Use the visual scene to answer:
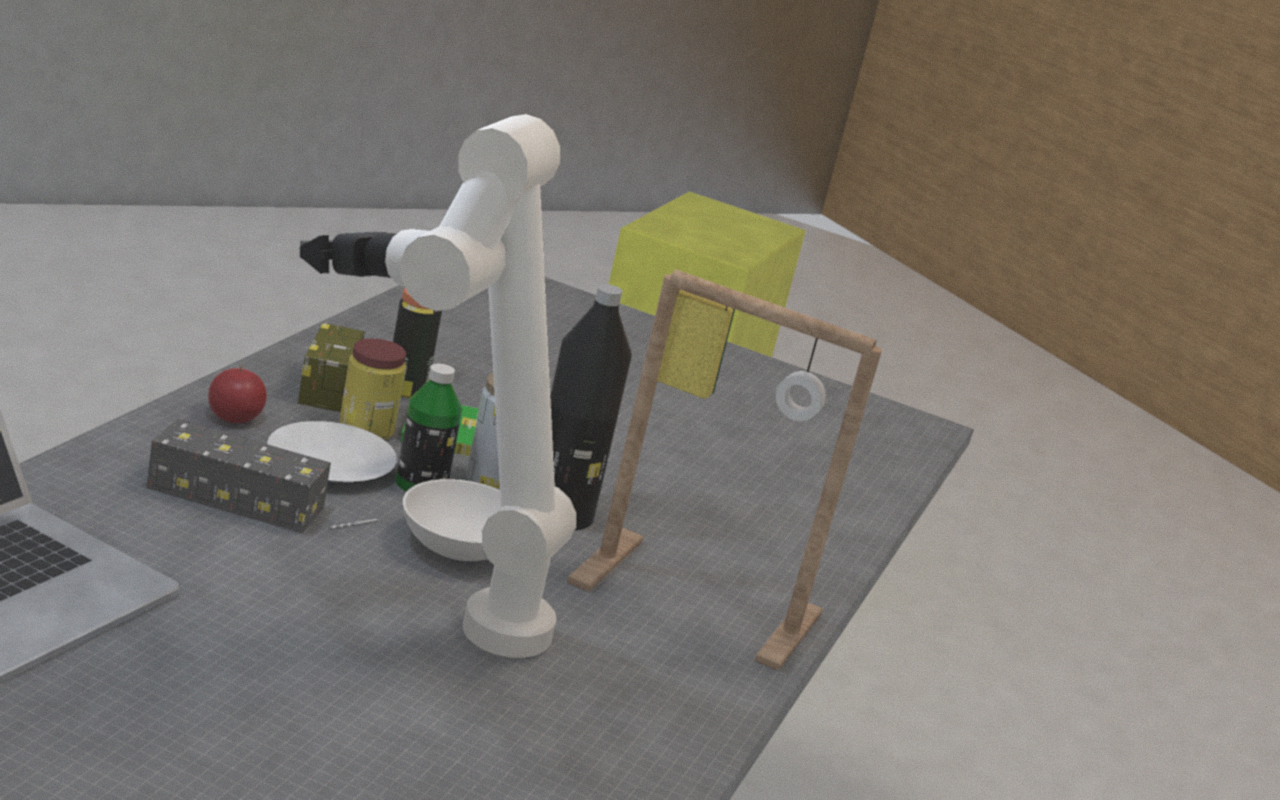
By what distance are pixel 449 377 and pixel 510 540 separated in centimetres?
36.3

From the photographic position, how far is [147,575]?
1.858 m

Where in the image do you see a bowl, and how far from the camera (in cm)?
(451, 516), 212.3 cm

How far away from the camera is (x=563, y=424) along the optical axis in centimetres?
212.6

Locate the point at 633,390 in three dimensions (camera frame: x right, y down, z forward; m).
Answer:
(-0.010, -0.014, 2.632)

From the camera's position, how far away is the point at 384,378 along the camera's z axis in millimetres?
2245

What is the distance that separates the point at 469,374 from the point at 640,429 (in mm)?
575

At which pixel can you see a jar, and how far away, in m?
[374,386], 2.246 m

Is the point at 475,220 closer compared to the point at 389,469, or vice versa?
the point at 475,220

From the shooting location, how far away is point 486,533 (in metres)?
1.845

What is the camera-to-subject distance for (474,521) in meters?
2.126

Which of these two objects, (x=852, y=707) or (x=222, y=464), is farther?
(x=852, y=707)

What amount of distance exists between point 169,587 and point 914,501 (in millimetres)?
1099

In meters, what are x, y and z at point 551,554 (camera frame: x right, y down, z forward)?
(-0.094, 0.165, 1.852)

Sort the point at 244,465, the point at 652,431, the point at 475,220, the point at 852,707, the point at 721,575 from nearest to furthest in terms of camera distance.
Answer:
the point at 475,220 < the point at 244,465 < the point at 721,575 < the point at 652,431 < the point at 852,707

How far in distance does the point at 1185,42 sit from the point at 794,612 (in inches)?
153.83

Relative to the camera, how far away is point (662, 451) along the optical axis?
8.053 ft

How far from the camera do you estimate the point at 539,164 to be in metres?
1.724

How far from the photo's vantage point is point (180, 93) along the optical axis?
5218 millimetres
